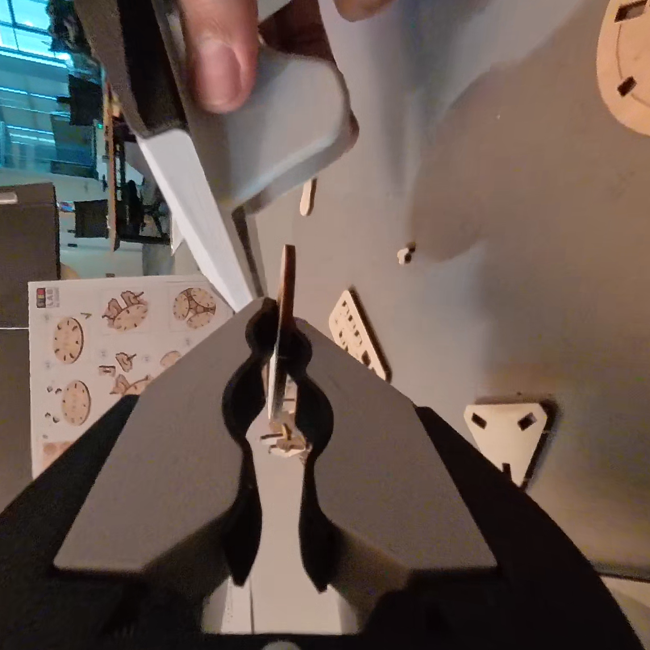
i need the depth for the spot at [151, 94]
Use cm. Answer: about 12.2 centimetres
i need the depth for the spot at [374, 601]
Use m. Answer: about 0.068 metres
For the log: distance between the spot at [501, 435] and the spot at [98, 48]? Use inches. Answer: about 5.9 inches
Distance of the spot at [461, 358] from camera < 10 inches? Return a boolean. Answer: true
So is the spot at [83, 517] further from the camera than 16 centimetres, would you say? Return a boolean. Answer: false
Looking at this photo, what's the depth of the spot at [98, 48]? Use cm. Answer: about 11.6 centimetres
